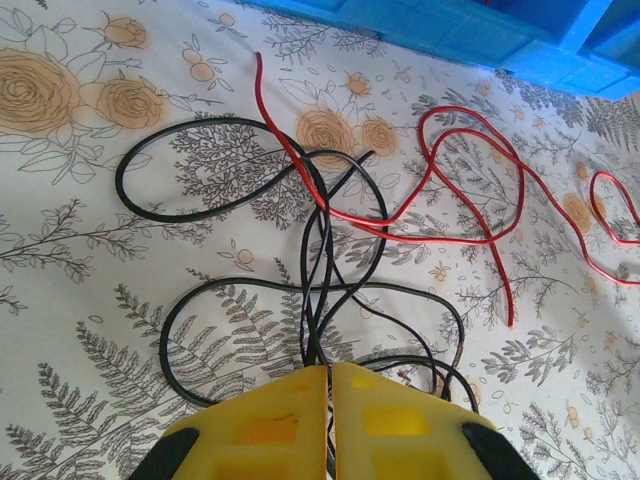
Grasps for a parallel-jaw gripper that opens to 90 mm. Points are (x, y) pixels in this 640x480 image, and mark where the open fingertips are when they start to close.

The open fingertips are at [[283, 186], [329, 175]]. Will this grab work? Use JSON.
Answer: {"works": true}

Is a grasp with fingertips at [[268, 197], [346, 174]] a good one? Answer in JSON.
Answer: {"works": true}

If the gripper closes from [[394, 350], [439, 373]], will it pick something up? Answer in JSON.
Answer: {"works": false, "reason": "slips"}

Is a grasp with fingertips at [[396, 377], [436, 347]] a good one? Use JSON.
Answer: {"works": false, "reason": "slips"}

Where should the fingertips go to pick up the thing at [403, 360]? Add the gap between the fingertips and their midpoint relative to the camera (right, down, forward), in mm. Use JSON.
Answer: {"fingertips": [[417, 390], [424, 338]], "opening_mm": 29, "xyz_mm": [55, 69, 219]}

